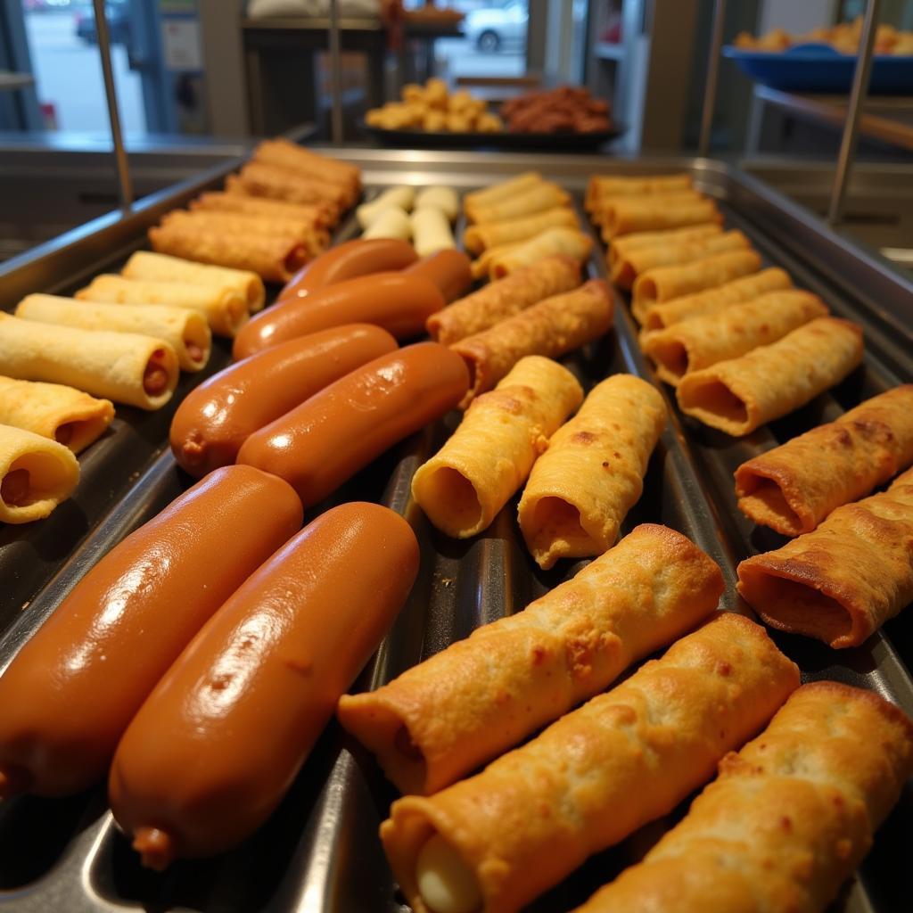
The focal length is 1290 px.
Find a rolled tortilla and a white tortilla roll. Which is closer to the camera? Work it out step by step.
Rolled tortilla: at (535, 661), depth ≈ 38.9 cm
White tortilla roll: at (127, 320), depth ≈ 62.6 cm
Comparison: 38.9 < 62.6
Closer: rolled tortilla
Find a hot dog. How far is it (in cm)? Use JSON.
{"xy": [259, 686], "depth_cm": 35.9}
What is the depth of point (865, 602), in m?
0.42
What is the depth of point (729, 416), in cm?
58.6
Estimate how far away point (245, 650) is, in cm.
36.6
